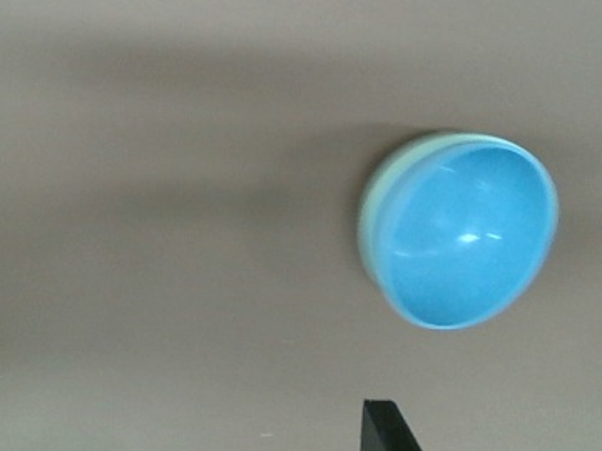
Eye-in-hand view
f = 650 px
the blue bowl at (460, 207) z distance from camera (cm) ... 48.9
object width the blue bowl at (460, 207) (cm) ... 13.7
